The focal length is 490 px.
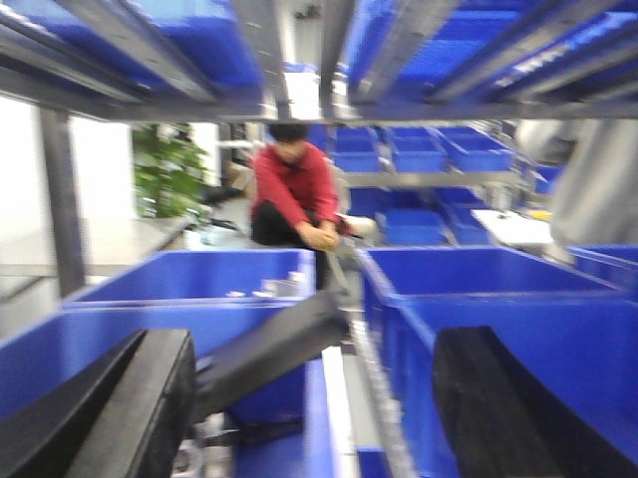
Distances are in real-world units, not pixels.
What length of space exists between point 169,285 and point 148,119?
39.8cm

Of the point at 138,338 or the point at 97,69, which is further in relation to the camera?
the point at 97,69

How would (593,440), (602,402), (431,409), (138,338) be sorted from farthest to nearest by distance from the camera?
1. (602,402)
2. (431,409)
3. (138,338)
4. (593,440)

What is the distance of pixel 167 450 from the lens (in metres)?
0.103

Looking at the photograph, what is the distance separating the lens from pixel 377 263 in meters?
1.182

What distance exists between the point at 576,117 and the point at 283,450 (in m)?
0.781

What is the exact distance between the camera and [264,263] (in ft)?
3.810

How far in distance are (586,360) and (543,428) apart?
79.6cm

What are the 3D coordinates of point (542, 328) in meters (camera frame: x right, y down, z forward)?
(0.353, 0.167, 0.746)

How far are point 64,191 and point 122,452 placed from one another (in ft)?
3.063

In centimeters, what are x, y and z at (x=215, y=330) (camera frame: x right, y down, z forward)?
(-13.6, 17.0, 74.0)

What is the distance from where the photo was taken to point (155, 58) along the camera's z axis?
0.662m

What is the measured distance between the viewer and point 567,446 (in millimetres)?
81

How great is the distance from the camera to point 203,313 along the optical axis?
742mm

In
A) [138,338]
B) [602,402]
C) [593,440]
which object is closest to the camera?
[593,440]

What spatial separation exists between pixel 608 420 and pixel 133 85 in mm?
926

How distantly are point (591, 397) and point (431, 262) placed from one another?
47.9 cm

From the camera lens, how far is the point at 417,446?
63.8cm

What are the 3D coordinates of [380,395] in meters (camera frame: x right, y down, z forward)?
(0.131, 0.318, 0.881)

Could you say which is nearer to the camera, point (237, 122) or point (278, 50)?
point (278, 50)

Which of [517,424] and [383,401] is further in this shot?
[383,401]

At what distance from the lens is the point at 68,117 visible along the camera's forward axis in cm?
88.9

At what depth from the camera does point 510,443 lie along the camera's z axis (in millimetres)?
85
